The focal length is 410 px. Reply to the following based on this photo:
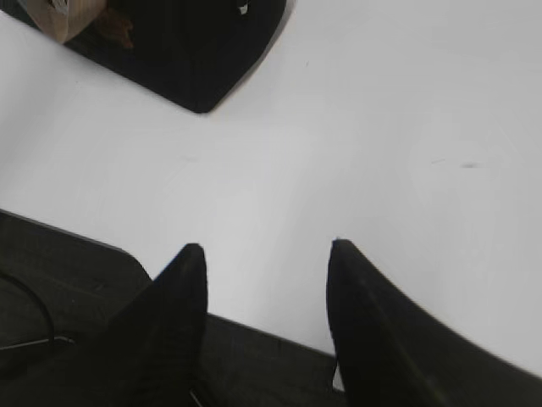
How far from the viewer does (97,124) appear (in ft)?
1.101

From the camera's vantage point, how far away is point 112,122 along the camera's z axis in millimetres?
335

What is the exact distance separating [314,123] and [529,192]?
166 mm

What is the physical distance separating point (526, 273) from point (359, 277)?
0.258 metres

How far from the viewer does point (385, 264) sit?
0.988 ft

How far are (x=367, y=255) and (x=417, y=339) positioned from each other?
0.770 feet

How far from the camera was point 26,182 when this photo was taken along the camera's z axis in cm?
32.8

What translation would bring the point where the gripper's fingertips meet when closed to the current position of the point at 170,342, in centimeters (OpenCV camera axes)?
(-1.8, 0.4, -4.2)

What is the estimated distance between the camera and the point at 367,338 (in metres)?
0.085

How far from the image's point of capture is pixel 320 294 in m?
0.299

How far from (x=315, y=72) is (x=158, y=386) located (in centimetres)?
30.0

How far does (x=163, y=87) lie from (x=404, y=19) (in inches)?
7.96

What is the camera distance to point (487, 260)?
0.299m

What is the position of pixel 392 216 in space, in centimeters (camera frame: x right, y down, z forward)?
(8.9, 2.1, 30.9)

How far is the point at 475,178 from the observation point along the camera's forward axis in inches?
12.28

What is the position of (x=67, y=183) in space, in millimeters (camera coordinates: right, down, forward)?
(-160, -3, 326)

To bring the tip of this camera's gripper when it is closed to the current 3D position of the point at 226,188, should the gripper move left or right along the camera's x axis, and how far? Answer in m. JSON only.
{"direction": "left", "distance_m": 0.035}

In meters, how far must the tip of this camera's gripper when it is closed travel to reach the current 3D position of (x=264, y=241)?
0.189

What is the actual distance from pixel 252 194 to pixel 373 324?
0.785 feet

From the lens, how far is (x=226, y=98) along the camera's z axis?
0.335 meters

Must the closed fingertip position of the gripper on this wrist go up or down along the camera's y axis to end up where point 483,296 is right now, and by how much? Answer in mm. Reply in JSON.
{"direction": "down", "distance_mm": 50}

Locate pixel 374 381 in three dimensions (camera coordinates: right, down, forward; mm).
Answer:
(20, 37, 80)
